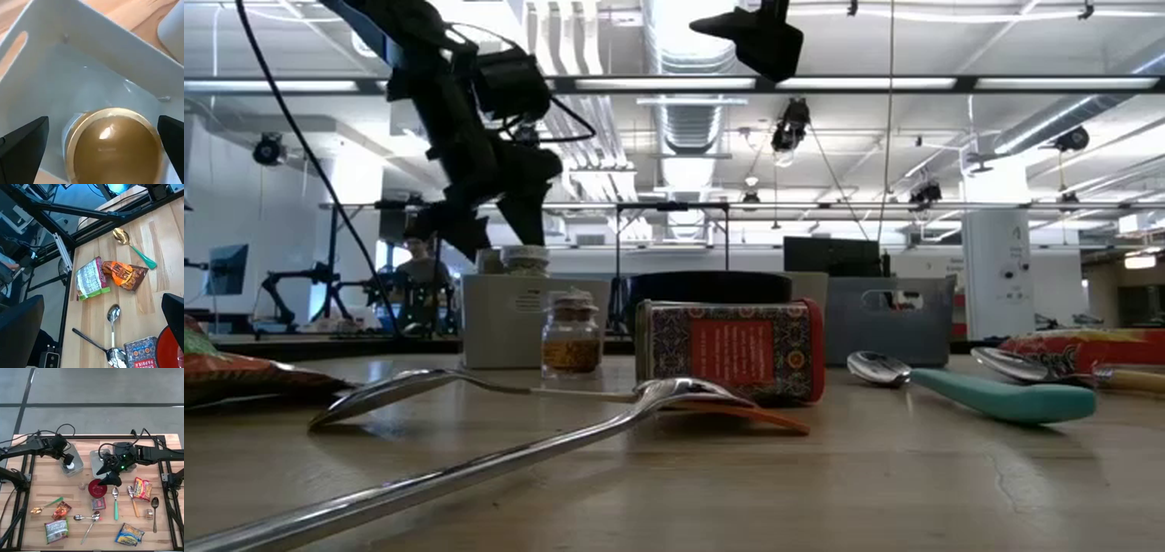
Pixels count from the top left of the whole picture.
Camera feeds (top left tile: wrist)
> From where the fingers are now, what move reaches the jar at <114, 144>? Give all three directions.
right: 0.2 in, down: 0.2 in, back: 0.6 in
